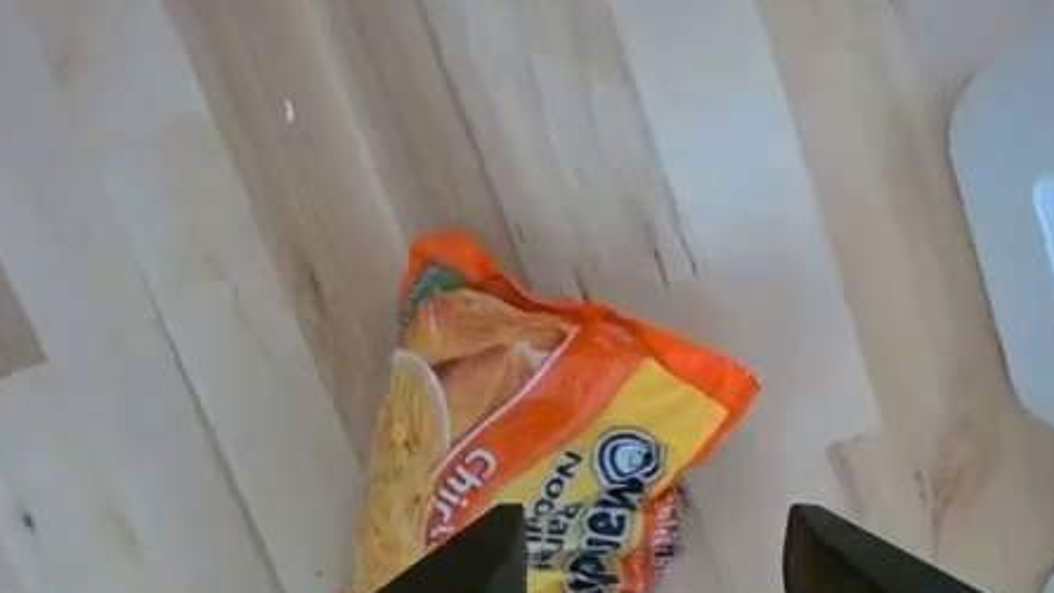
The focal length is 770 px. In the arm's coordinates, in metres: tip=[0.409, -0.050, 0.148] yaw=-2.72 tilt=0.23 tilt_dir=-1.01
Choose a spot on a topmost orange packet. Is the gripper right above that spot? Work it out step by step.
Topmost orange packet: at (556, 407)
Going straight down, the gripper lands at: (637, 424)
Gap right in the image: about -0.023 m
Gap up in the image: about 0.006 m
Image right, in the arm's axes = (cos(yaw), sin(yaw)) = (cos(-2.72), sin(-2.72)) = (-0.912, -0.409)
Image up, in the arm's axes = (-sin(yaw), cos(yaw)) = (0.409, -0.912)
Move = gap right * image right + gap up * image up = -0.023 * (-0.912, -0.409) + 0.006 * (0.409, -0.912) = (0.023, 0.004) m
Target = tip + move = (0.409, -0.050) + (0.023, 0.004) = (0.432, -0.046) m
Distance to move = sqrt(0.023^2 + 0.004^2) = 0.023 m
Lined up (within 0.02 m)? 0.023 >= 0.02, so no
